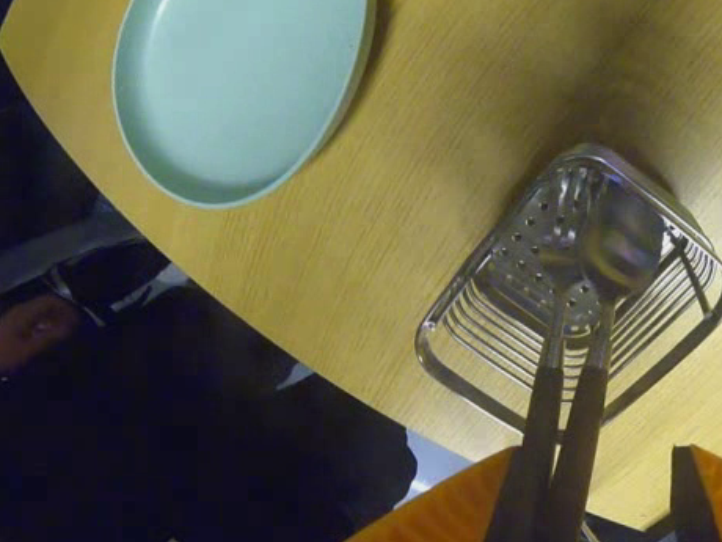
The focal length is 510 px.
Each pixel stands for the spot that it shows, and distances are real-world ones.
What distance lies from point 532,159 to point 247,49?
7.57 inches

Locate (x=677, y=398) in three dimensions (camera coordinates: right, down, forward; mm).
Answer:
(168, 85, 238)

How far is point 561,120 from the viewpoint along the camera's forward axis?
218 mm

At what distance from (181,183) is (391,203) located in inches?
6.20

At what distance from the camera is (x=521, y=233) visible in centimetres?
21.9

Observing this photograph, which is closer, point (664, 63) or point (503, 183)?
point (664, 63)

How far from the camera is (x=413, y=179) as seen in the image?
0.27 m

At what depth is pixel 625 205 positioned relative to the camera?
0.19 meters

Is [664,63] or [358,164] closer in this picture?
[664,63]

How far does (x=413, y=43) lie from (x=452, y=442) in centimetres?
27.2

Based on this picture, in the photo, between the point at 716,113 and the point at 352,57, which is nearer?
the point at 716,113

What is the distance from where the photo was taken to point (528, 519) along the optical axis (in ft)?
0.32

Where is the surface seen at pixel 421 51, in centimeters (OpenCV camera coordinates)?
(2.1, -12.5, 24.1)

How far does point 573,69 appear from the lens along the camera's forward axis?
0.21 meters

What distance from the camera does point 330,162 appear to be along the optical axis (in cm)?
28.6

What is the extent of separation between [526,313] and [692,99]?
0.471 feet

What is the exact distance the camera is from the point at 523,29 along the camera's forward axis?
0.697 feet

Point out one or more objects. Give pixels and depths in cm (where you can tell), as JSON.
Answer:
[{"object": "pale green plate", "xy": [242, 46], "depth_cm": 28.7}, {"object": "fork", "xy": [546, 418]}, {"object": "wire holder", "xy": [572, 289]}]
